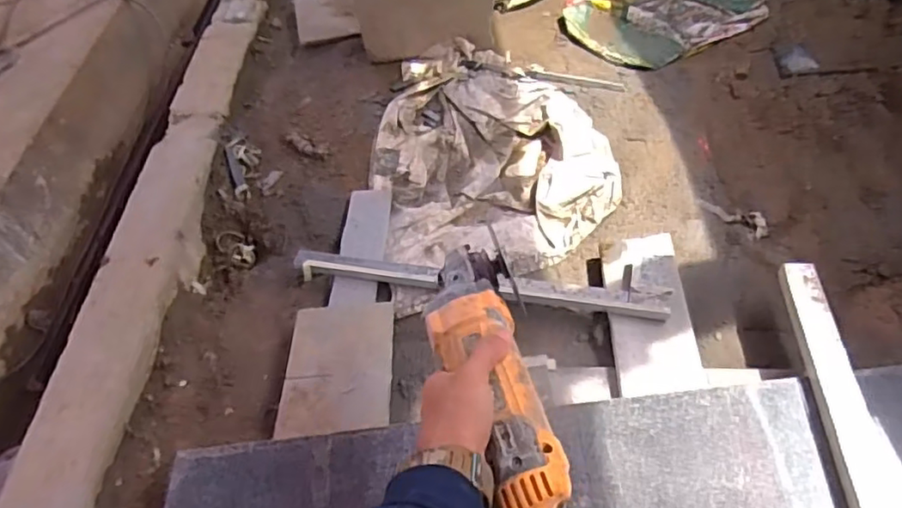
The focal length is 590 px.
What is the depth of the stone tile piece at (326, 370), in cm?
79.3
